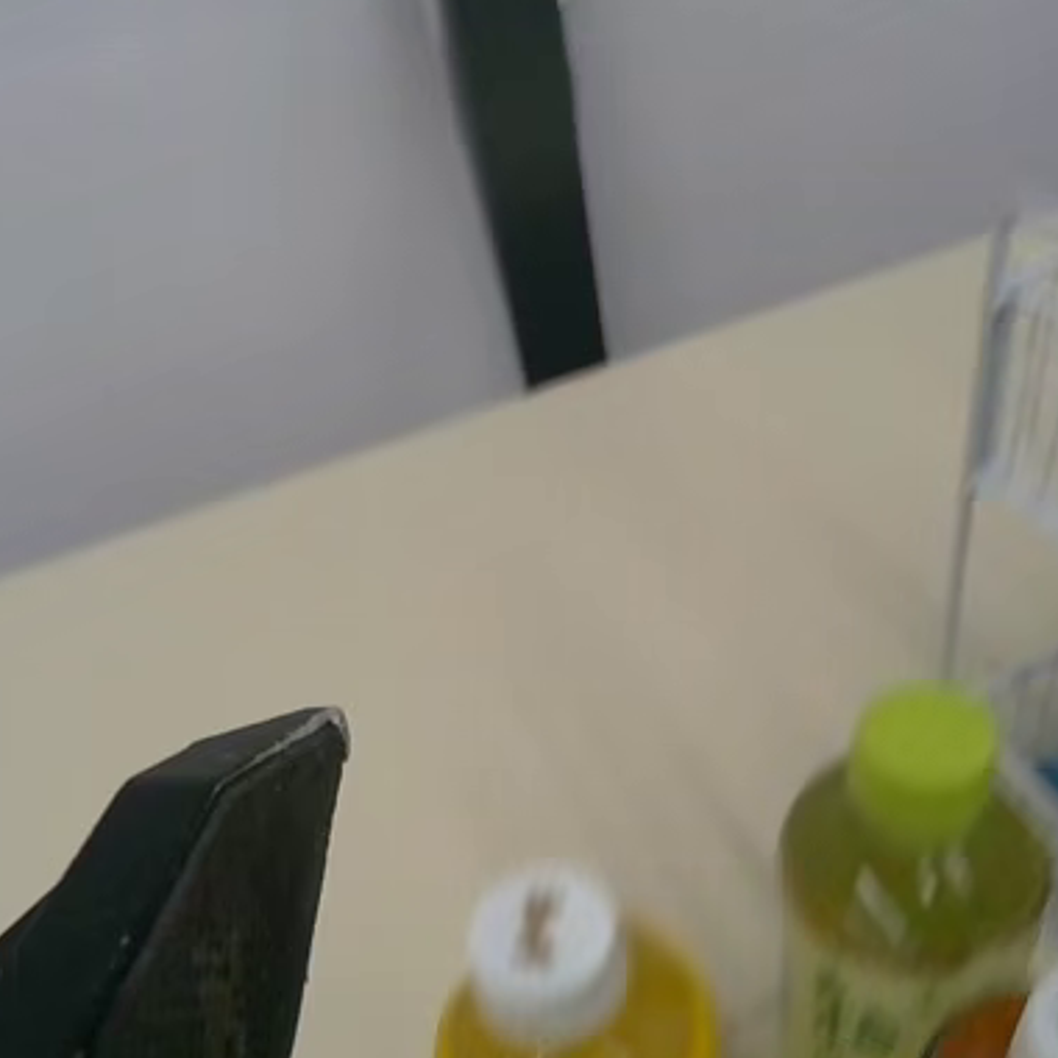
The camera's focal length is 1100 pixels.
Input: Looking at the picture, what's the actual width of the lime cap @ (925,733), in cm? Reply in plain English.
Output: Side to side, the width of the lime cap @ (925,733) is about 3 centimeters.
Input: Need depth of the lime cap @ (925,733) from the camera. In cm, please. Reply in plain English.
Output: The z-distance from the camera to the lime cap @ (925,733) is 23 centimeters.
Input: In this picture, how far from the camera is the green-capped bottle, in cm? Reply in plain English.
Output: The estimated depth of the green-capped bottle from the camera is 24 centimeters.
